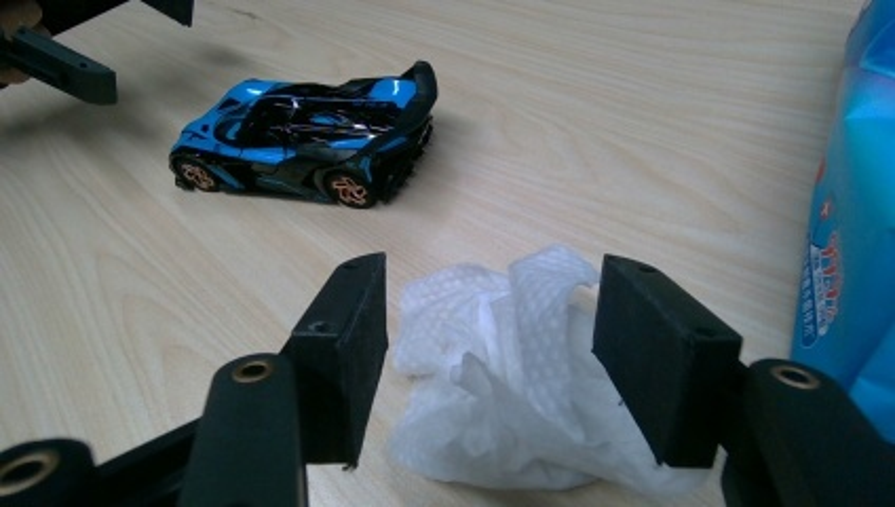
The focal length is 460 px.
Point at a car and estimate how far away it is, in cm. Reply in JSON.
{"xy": [305, 132], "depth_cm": 20.8}
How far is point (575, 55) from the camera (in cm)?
25.6
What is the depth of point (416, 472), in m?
0.118
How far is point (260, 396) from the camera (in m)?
0.060
